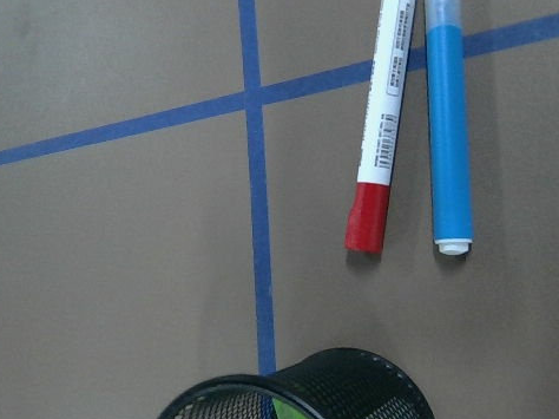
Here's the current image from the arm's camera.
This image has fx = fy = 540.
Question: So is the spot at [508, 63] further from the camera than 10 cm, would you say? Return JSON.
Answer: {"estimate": true}

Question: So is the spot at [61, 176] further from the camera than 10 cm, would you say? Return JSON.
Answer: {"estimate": true}

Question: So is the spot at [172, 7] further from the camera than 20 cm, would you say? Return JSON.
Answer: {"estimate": true}

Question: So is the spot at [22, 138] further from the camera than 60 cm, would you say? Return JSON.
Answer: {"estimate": false}

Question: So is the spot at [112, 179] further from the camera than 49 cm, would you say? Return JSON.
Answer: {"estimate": false}

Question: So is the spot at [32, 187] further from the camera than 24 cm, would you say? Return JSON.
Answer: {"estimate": true}

